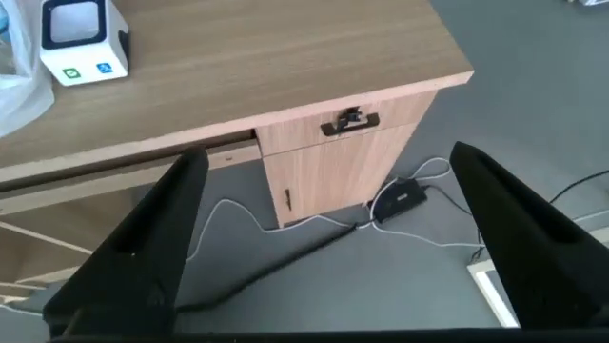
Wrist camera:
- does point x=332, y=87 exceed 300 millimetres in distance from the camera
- Yes
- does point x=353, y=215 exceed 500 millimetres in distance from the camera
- Yes
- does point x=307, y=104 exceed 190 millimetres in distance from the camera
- Yes
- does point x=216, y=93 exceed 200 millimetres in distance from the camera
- Yes
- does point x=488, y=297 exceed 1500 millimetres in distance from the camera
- No
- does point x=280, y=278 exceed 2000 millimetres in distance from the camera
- No
